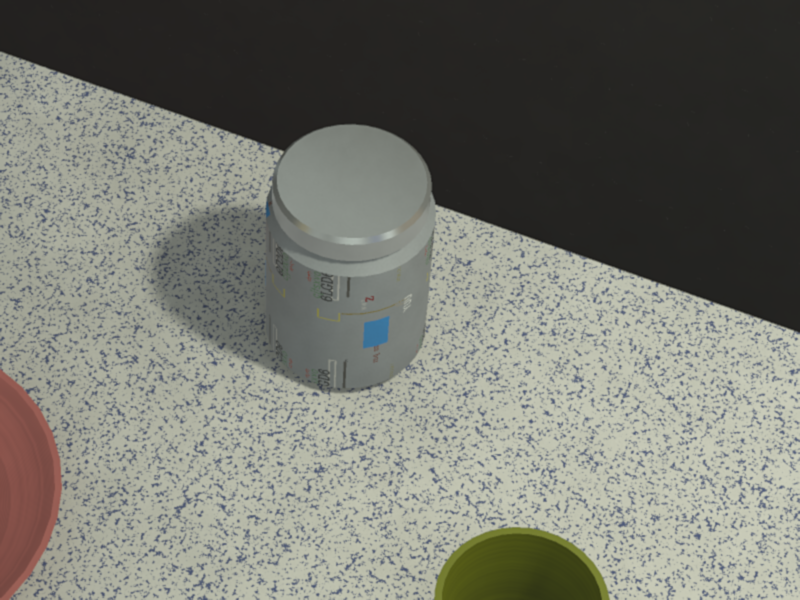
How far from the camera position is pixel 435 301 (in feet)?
3.420

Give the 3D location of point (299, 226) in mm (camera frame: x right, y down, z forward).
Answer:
(-43, -31, 929)

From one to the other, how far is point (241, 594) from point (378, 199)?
18.0 centimetres

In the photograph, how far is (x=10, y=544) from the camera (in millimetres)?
932

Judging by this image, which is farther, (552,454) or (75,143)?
(75,143)

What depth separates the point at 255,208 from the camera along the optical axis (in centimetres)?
107.3

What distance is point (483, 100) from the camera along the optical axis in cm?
145.4

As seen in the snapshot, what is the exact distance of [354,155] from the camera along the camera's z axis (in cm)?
95.3

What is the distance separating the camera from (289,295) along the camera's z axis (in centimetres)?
96.4

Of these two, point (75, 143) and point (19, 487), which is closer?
point (19, 487)

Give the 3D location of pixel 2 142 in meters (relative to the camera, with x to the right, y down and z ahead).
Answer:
(-0.199, -0.079, 1.092)

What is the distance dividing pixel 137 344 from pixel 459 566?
0.233 m

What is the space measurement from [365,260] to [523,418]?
0.121 metres

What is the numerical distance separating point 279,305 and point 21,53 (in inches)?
27.71

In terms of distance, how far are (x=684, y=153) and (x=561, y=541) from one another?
599 mm

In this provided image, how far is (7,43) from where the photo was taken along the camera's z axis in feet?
5.303

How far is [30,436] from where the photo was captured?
0.960 metres

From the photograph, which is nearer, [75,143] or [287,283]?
[287,283]

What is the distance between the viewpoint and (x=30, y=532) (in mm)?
930

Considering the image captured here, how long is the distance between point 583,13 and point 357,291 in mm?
469

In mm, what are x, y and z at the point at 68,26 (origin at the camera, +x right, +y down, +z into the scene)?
(-239, -197, 1573)
